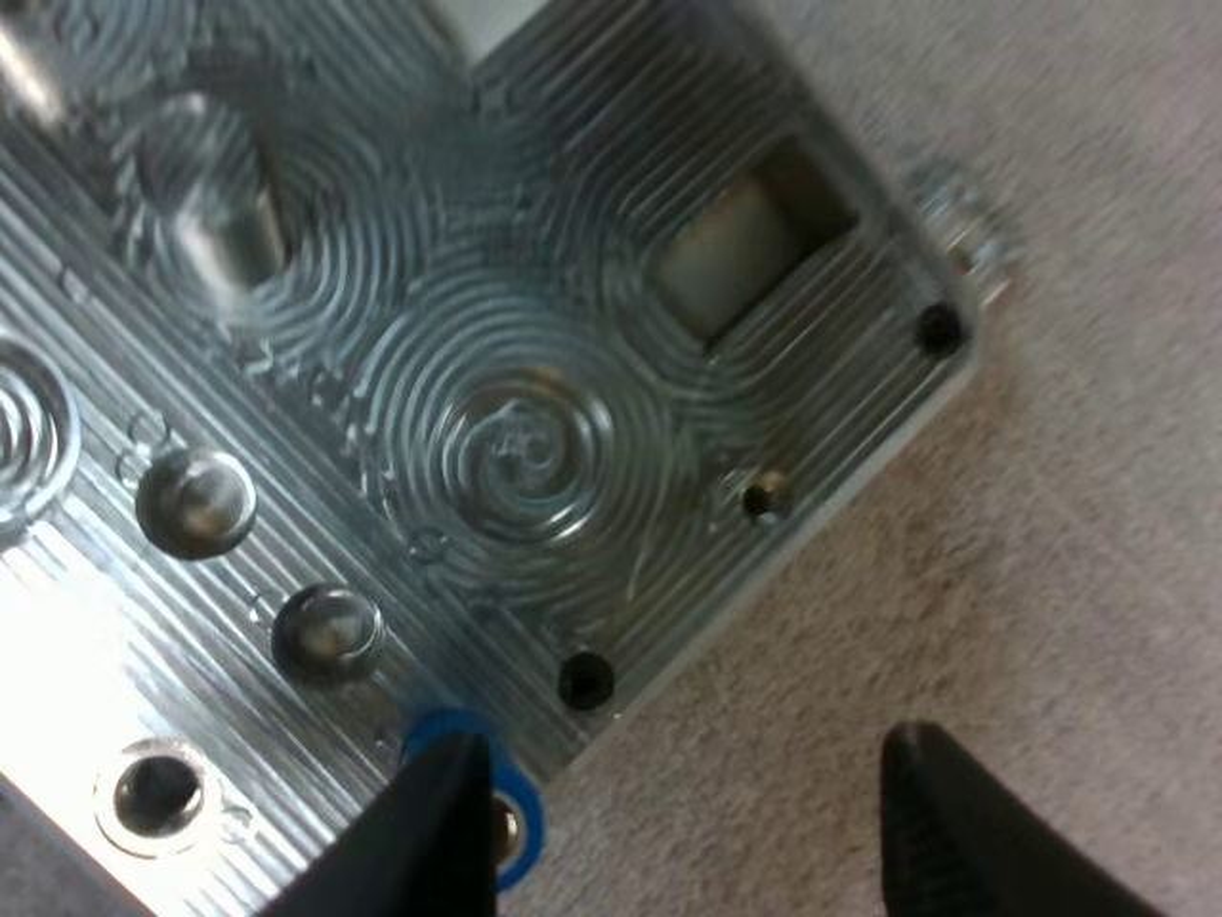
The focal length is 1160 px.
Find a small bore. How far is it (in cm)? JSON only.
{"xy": [159, 793], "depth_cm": 19.2}
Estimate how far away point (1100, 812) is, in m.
0.303
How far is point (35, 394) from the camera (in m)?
0.188
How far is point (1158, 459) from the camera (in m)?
0.307
